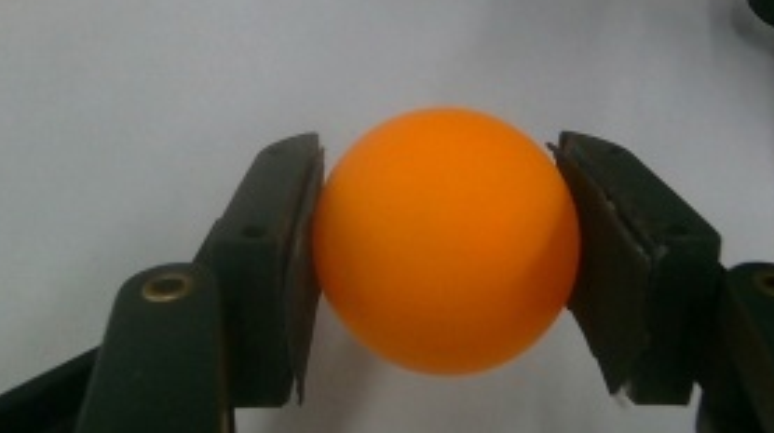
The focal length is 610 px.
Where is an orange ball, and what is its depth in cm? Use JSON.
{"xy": [445, 236], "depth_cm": 6.7}
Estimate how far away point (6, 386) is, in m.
0.111
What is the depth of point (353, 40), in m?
0.176
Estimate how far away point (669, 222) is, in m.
0.069
